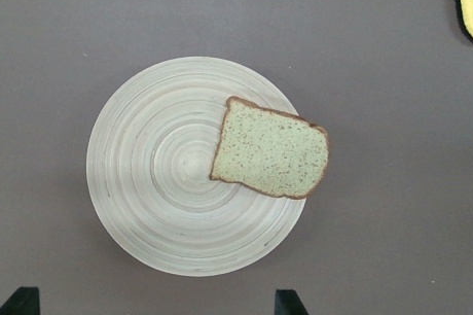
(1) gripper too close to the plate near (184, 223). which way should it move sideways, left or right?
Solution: left
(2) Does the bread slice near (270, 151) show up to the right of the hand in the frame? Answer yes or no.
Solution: yes
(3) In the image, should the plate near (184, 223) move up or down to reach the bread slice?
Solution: up
